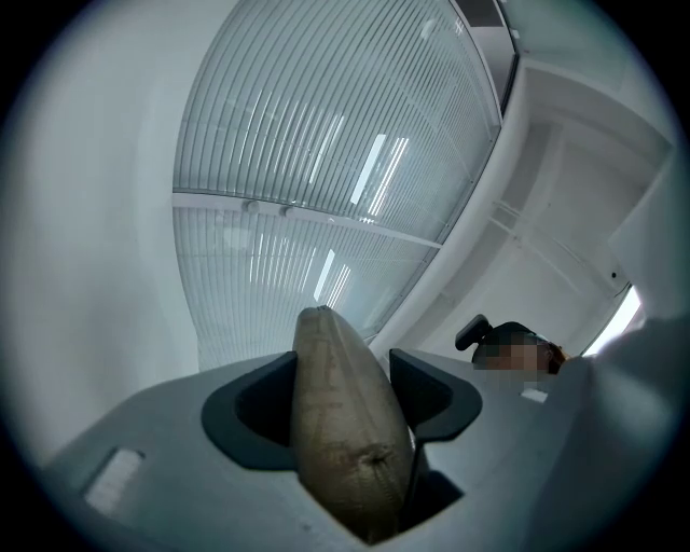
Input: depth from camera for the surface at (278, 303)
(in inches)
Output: 26.3 inches
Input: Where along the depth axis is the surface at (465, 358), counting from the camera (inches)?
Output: 73.7 inches
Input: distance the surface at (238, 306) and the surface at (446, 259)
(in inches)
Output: 65.9 inches
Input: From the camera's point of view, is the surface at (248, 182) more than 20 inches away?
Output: no
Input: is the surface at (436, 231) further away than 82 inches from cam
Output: no
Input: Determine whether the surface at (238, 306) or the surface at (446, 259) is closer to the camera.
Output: the surface at (238, 306)
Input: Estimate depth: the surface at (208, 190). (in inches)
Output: 11.2 inches
